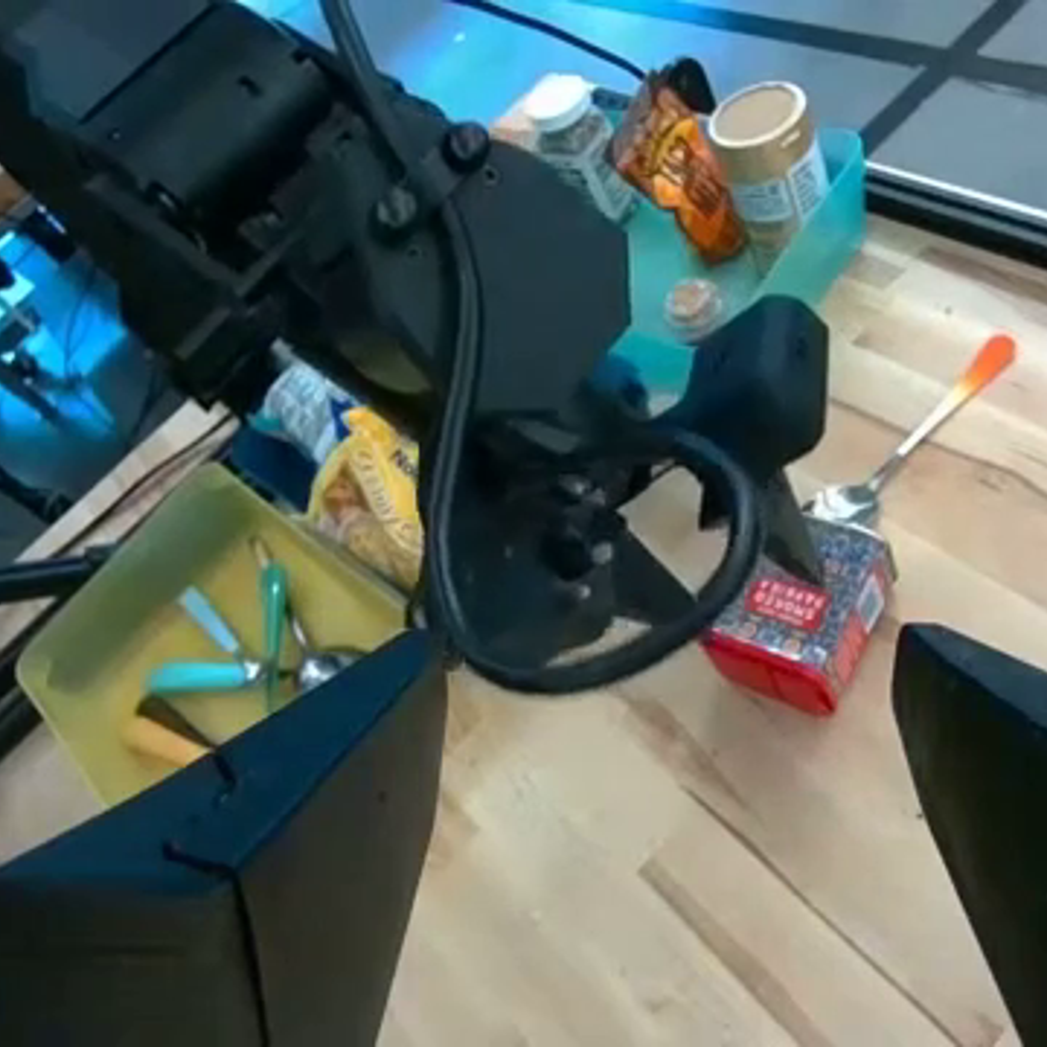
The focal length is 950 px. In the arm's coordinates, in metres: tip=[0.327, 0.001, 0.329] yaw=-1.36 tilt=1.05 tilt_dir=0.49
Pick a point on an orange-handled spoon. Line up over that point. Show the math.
Orange-handled spoon: at (923, 434)
Spot straight below the gripper: (1019, 1040)
Error right in the image ≈ 0.019 m (measured parallel to the ground, though from here the point appears left of the landing spot)
Error up in the image ≈ 0.291 m
Image right, in the arm's axes = (cos(yaw), sin(yaw)) = (cos(-1.36), sin(-1.36)) = (0.209, -0.978)
Image up, in the arm's axes = (-sin(yaw), cos(yaw)) = (0.978, 0.209)
Move = error right × image right + error up × image up = 0.019 × (0.209, -0.978) + 0.291 × (0.978, 0.209) = (0.289, 0.042) m
Goal = tip + move = (0.327, 0.001) + (0.289, 0.042) = (0.616, 0.043) m
Distance to move = √(0.289² + 0.042²) = 0.292 m
Lined up already (within 0.02 m)? 0.292 ≥ 0.02, so no
